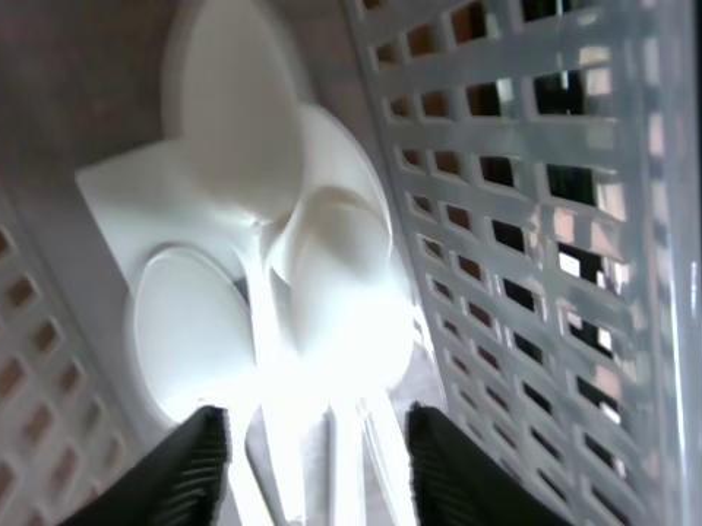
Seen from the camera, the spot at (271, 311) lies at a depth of 0.147 meters.
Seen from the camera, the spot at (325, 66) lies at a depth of 0.133 meters.
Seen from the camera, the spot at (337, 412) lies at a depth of 0.163 meters.
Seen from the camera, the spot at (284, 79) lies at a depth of 0.131 meters.
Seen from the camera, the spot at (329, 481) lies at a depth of 0.171 meters.
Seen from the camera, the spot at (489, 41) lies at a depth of 0.087 meters.
